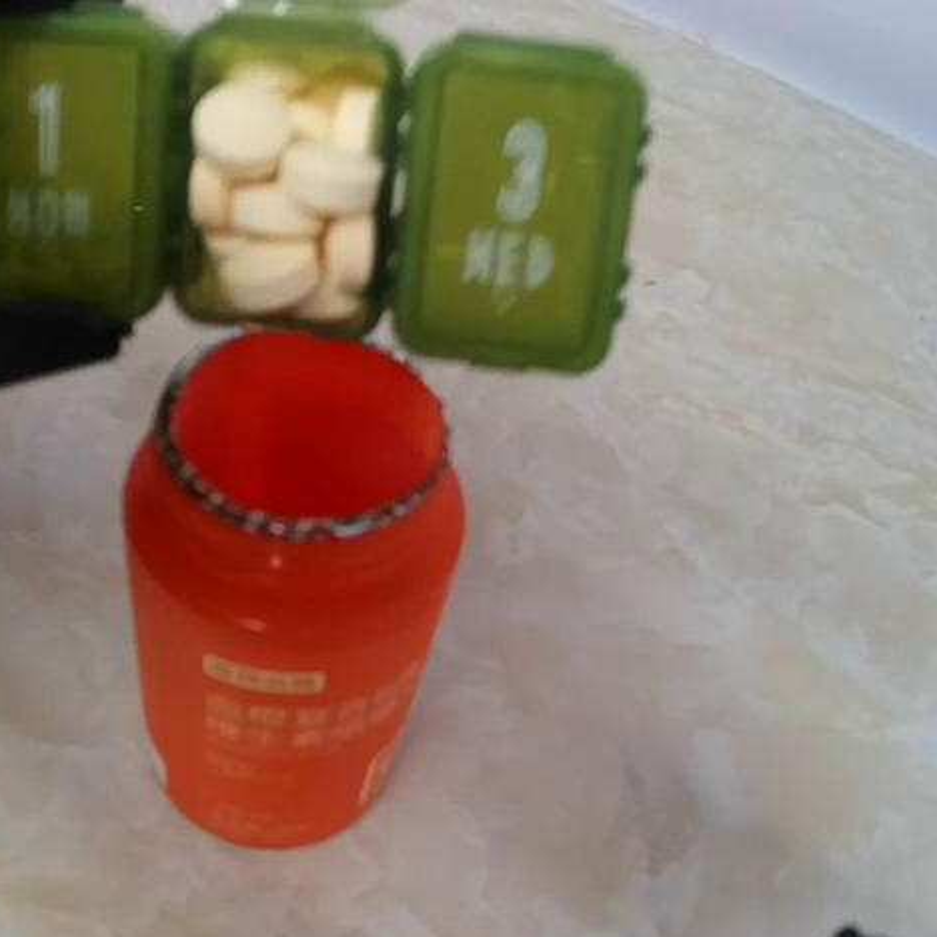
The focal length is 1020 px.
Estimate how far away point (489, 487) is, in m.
0.275
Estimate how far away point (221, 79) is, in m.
0.125
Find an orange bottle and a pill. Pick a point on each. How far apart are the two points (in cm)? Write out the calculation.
Orange bottle: at (297, 501), depth ≈ 14.0 cm
Pill: at (239, 119), depth ≈ 12.1 cm
Difference in the image plane ≈ 4.8 cm
Depth difference = 14.0 - 12.1 = 1.9 cm
Distance = √(difference in the image plane² + depth difference²) = √(4.8² + 1.9²) = 5.2 cm
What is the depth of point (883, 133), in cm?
45.0
